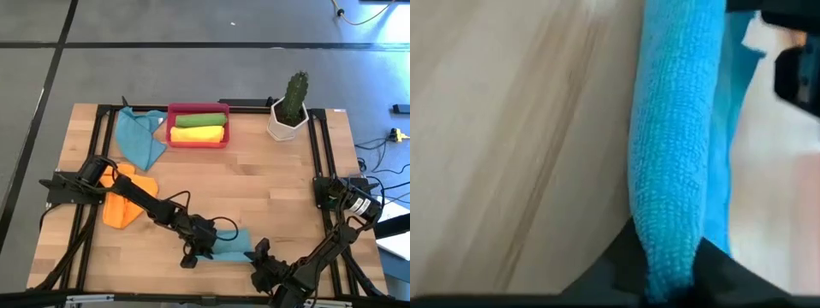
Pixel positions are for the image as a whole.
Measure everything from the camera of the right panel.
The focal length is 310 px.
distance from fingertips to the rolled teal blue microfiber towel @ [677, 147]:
3.4 cm
